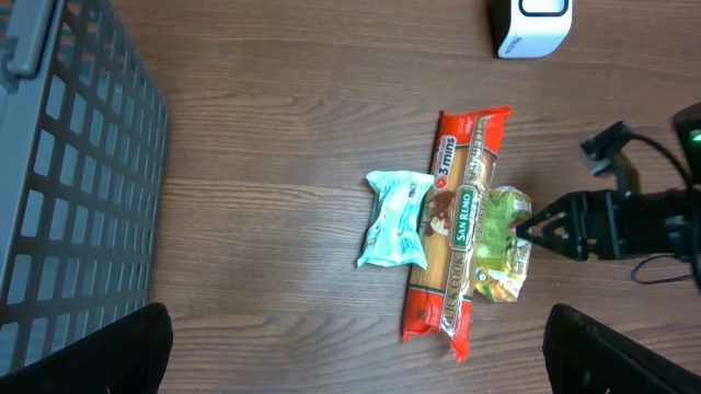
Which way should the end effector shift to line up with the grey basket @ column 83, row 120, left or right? left
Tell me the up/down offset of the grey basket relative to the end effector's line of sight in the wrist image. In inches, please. up by 0.4
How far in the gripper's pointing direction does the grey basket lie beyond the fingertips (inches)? 7.1
